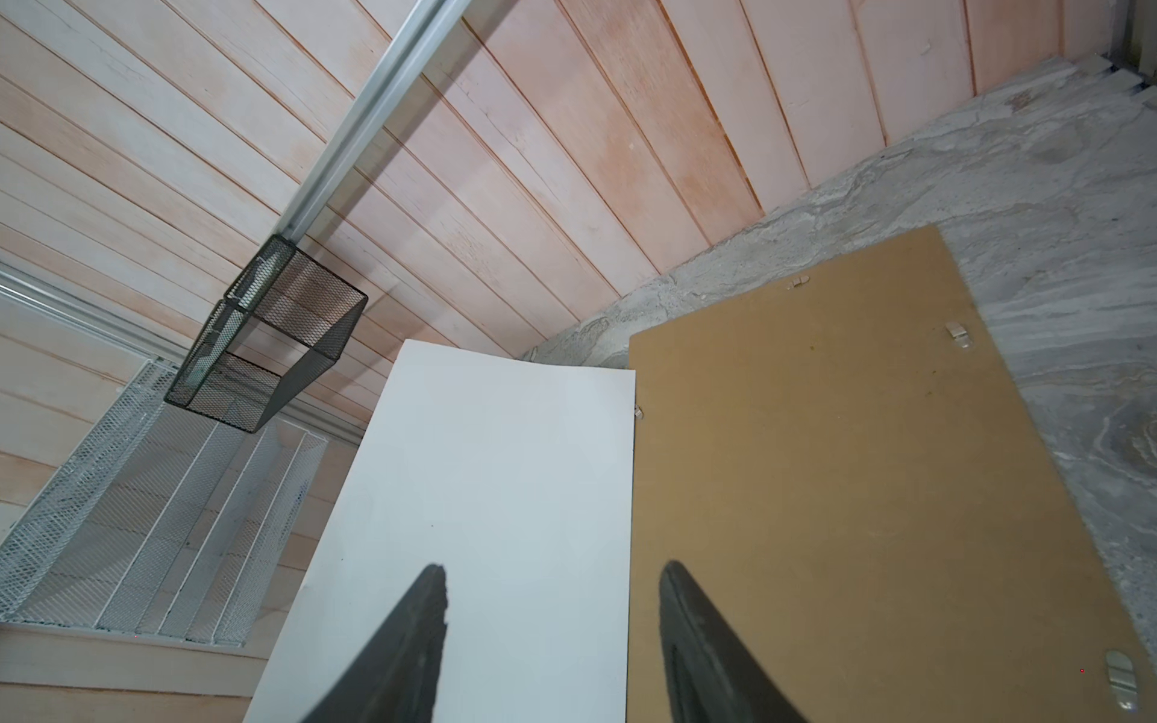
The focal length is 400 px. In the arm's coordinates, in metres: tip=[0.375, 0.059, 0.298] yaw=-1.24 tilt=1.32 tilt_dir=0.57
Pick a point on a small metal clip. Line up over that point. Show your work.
Small metal clip: at (954, 327)
Spot straight below the gripper: (856, 693)
Gap right in the image ~ 0.157 m
Gap up in the image ~ 0.188 m
Image right, in the arm's axes = (cos(yaw), sin(yaw)) = (cos(-1.24), sin(-1.24)) = (0.325, -0.946)
Image up, in the arm's axes = (-sin(yaw), cos(yaw)) = (0.946, 0.325)
Move = gap right * image right + gap up * image up = 0.157 * (0.325, -0.946) + 0.188 * (0.946, 0.325) = (0.229, -0.087) m
New position = tip + move = (0.375, 0.059) + (0.229, -0.087) = (0.604, -0.028) m
Distance to move = sqrt(0.229**2 + (-0.087)**2) = 0.245 m
Lined up before moving (within 0.02 m)? 0.245 >= 0.02, so no
